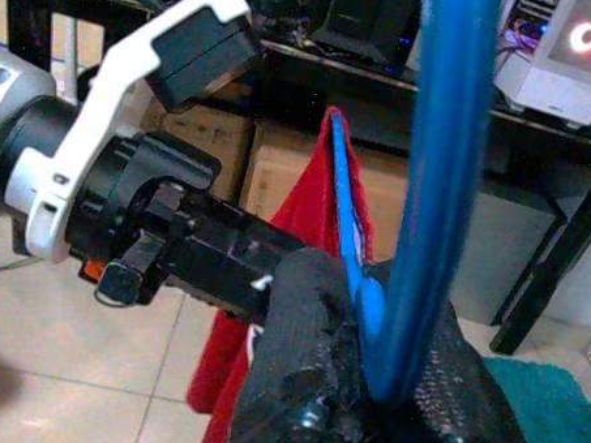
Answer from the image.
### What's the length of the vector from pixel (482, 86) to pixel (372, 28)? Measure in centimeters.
106.8 cm

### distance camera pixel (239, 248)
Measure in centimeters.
19.2 cm

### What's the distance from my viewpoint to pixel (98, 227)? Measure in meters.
0.190 m

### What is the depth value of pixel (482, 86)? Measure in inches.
2.0 in

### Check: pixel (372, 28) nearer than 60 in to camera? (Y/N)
Y

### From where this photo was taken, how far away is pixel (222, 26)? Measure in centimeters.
17.7 cm

